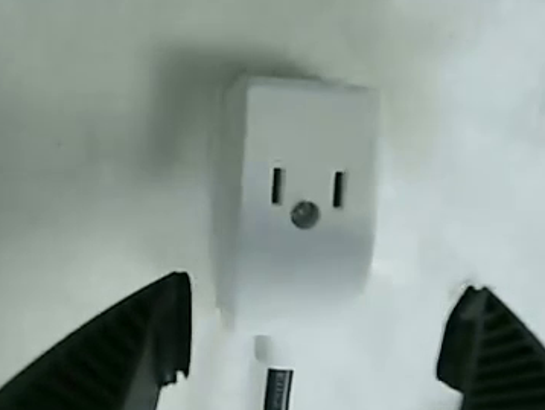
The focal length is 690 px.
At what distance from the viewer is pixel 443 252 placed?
162mm

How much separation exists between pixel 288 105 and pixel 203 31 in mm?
26

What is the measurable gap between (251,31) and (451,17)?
4.4 centimetres

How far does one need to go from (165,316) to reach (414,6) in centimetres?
8.6

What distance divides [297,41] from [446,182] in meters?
0.046

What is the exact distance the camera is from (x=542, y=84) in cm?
16.0

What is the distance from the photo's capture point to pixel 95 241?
5.72 inches

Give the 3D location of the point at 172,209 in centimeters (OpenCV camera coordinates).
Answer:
(-2.1, 0.1, 14.8)

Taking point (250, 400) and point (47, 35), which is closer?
point (47, 35)

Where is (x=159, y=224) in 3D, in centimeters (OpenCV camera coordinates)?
(-2.4, 0.4, 14.8)

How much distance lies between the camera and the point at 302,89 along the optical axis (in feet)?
0.443

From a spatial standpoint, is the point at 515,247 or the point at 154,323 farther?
the point at 515,247

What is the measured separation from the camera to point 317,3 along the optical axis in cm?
14.7

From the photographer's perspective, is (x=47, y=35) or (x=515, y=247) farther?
(x=515, y=247)

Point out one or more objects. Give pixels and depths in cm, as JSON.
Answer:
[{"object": "white outlet socket", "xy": [300, 189], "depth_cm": 13.5}]

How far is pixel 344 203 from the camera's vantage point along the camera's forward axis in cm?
13.8

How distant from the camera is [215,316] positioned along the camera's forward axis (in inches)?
6.07

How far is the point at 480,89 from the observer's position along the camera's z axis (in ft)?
0.517
